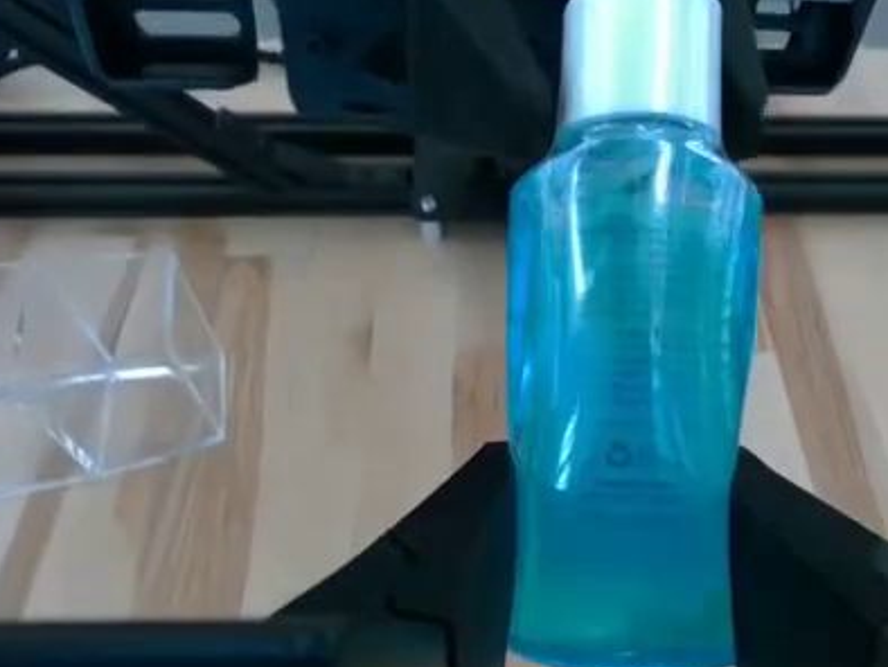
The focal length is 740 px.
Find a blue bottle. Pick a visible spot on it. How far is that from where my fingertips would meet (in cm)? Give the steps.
Where the fingertips would meet: pixel (611, 475), depth ≈ 10.9 cm
Blue bottle: pixel (634, 244), depth ≈ 9.4 cm
Ahead = object depth - fingertip depth = 9.4 - 10.9 = -1.5 cm
Right of the fingertips ≈ 0.2 cm
Down from the fingertips ≈ -3.2 cm
Distance = √(ahead² + right² + down²) = √((-1.5)² + 0.2² + (-3.2)²) = 3.5 cm
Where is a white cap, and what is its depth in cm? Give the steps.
Location: (643, 16)
Opposite edges: (565, 45), (720, 52)
Apparent size = √((720 - 565)² + (52 - 45)²) = 155 px
Real size ≈ 2.2 cm
Distance from the camera = focal length · real size / apparent size = 740 · 2.2 / 155 = 10.5 cm
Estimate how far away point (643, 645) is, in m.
0.091
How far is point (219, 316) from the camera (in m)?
0.396
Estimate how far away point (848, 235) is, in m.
0.453
